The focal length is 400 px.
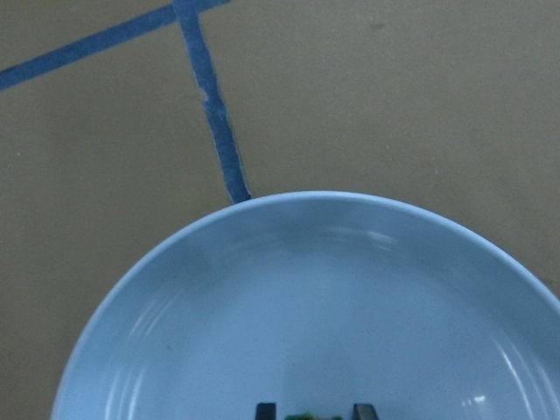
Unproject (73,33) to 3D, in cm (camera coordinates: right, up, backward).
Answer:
(-10.1, 8.5, -19.5)

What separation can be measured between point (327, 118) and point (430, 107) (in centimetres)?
4.2

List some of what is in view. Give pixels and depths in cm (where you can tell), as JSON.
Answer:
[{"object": "strawberry", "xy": [302, 417]}, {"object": "plate", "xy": [307, 307], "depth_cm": 16.2}]

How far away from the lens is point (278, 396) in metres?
0.160

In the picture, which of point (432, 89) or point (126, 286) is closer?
point (126, 286)

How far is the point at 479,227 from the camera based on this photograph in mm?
160

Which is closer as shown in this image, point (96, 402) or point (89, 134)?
point (96, 402)

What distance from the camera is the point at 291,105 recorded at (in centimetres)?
17.7

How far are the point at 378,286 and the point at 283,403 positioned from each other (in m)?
0.060

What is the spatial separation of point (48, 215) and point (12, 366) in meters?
0.069

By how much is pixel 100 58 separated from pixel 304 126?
0.104 m

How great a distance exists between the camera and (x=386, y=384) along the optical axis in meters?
0.155

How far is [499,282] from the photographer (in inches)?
5.49

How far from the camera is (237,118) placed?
0.179 m

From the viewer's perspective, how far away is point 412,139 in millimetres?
168

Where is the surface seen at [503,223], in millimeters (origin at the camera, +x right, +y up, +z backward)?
(87, -6, -159)

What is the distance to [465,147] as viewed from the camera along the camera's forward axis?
0.539 ft

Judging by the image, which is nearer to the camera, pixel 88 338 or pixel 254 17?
pixel 88 338
